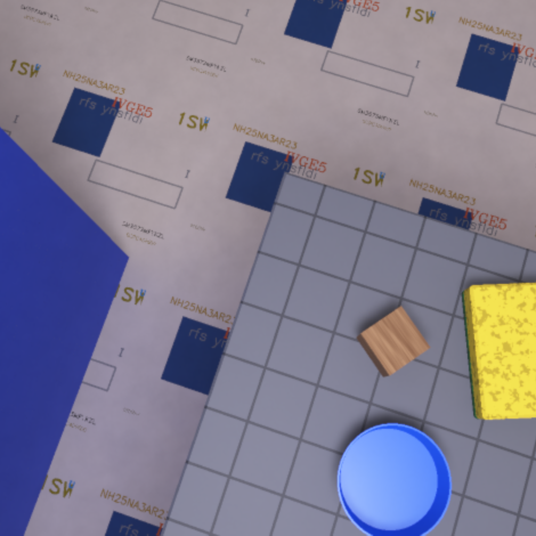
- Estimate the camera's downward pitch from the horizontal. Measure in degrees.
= 80
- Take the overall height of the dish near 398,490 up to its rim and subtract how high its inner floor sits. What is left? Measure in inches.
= 1.0
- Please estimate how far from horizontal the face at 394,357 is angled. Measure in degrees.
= 0
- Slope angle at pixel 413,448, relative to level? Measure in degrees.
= 0
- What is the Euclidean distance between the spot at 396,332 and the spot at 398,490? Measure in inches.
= 4.1
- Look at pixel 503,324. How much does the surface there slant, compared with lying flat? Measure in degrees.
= 0
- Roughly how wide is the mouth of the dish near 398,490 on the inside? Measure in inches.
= 2.7
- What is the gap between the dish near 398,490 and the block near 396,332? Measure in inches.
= 1.2
